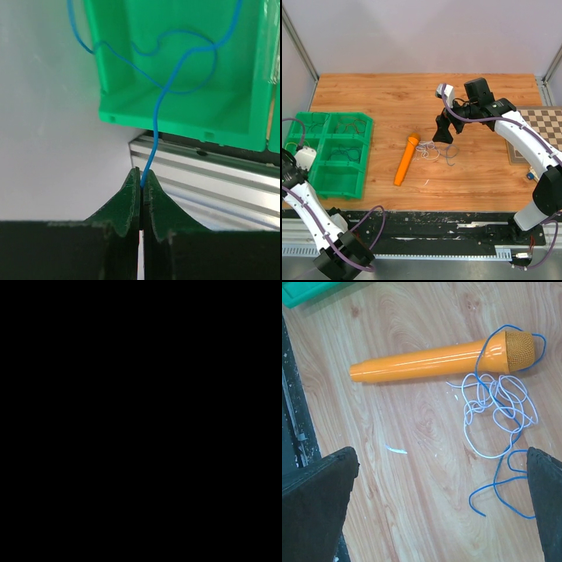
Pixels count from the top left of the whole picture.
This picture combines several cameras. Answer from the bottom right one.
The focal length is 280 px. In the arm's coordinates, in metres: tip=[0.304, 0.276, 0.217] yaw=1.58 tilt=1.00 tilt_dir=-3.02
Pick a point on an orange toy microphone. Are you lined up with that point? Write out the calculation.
Orange toy microphone: at (437, 362)
Where the gripper would land, going straight down: (475, 454)
Offset right in the picture ≈ -0.040 m
Offset up in the picture ≈ 0.108 m
Picture right, in the arm's axes = (cos(yaw), sin(yaw)) = (cos(1.58), sin(1.58)) = (-0.009, 1.000)
Picture up, in the arm's axes = (-sin(yaw), cos(yaw)) = (-1.000, -0.009)
Move = offset right * picture right + offset up * picture up = -0.040 * (-0.009, 1.000) + 0.108 * (-1.000, -0.009) = (-0.108, -0.041) m
Goal = tip + move = (0.304, 0.276) + (-0.108, -0.041) = (0.196, 0.235) m
Length of the move = sqrt((-0.108)^2 + (-0.041)^2) = 0.116 m
Lined up (within 0.02 m)? 0.116 >= 0.02, so no
